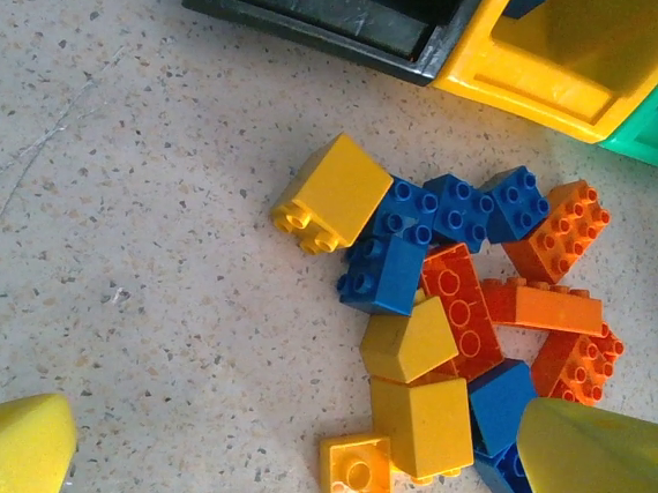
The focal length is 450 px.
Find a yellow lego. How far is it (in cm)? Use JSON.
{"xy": [338, 188], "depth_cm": 18.7}
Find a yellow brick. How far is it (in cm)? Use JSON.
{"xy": [423, 413], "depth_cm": 19.2}
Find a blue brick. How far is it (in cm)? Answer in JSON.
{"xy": [521, 208], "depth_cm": 24.4}
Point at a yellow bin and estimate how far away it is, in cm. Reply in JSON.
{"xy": [600, 19], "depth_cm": 26.0}
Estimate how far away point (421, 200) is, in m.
0.213
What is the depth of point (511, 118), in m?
0.274
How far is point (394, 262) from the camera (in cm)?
19.5
